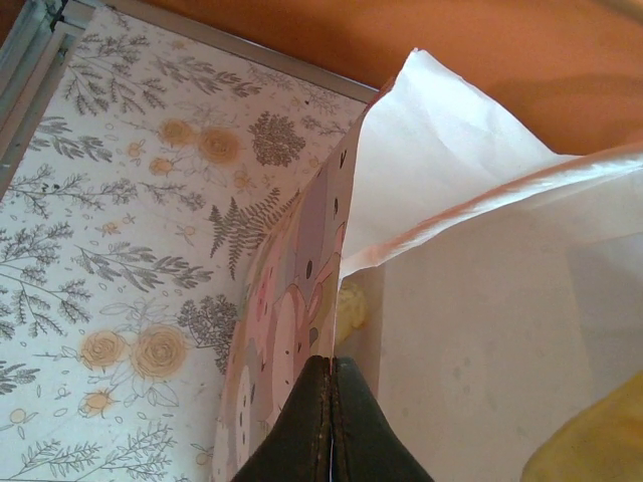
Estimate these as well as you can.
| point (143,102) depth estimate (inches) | 14.4 |
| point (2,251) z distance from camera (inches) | 11.6 |
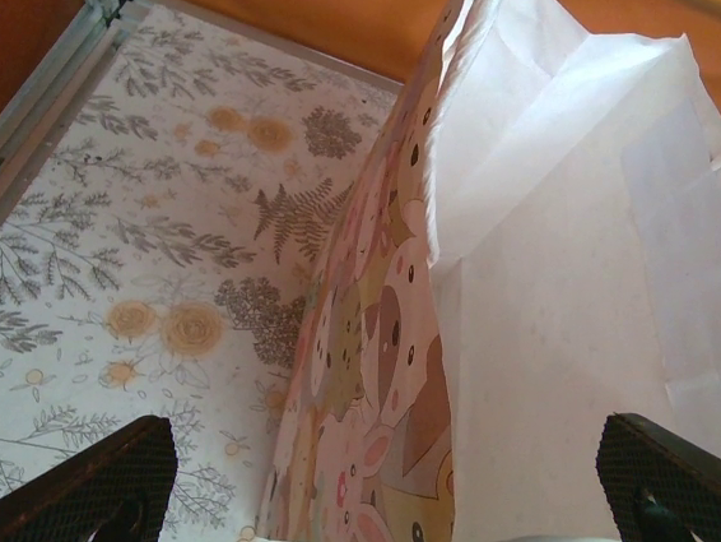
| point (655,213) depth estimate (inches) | 8.3 |
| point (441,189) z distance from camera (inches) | 11.5 |
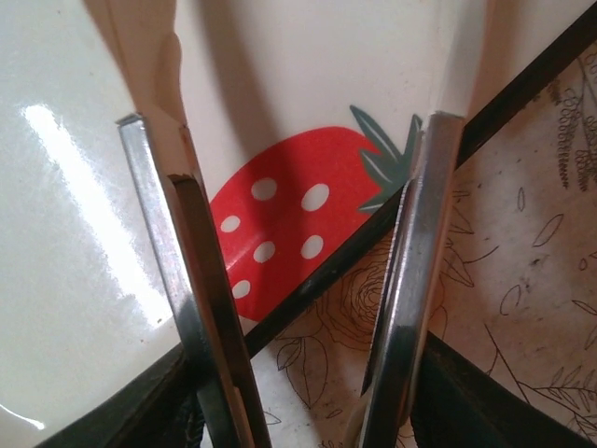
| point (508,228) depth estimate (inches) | 4.4 |
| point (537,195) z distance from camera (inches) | 4.4 |
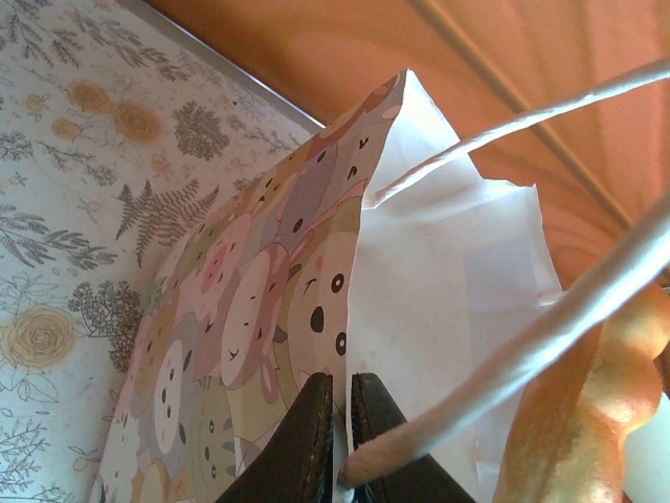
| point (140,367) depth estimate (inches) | 10.5 |
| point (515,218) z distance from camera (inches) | 8.2 |
